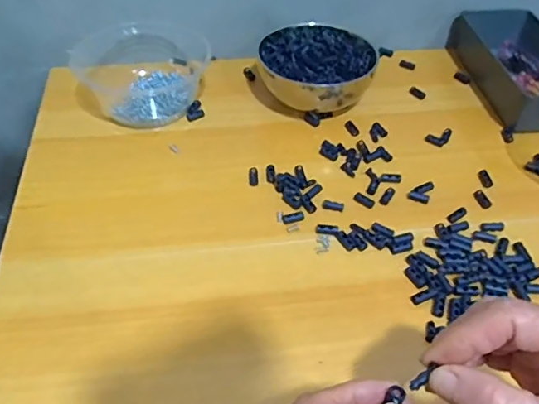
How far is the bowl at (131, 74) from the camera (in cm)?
56.4
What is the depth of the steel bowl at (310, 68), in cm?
57.4
